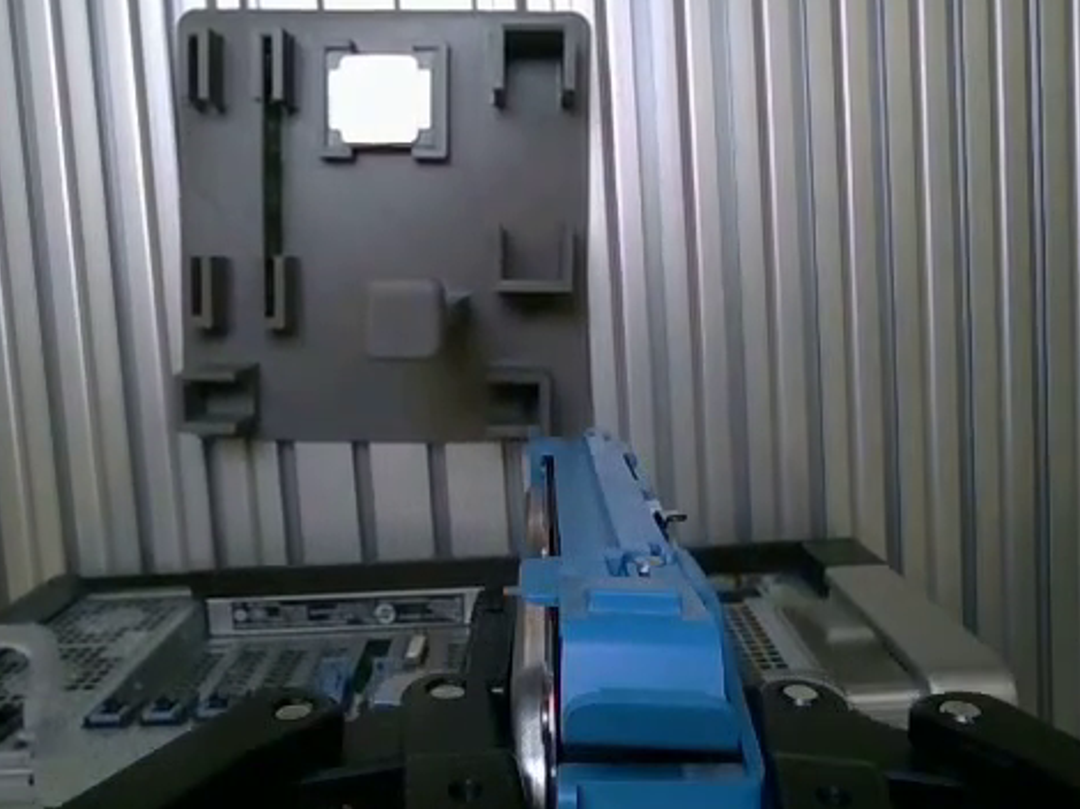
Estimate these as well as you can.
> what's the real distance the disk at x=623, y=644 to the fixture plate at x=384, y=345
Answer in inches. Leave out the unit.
8.8
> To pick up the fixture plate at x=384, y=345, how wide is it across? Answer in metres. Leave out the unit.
0.203
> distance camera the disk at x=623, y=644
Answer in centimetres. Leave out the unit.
11.2
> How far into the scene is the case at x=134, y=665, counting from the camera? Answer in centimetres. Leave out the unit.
37.8
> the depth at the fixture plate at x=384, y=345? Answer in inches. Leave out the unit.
12.8
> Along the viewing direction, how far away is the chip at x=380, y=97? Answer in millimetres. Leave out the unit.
441
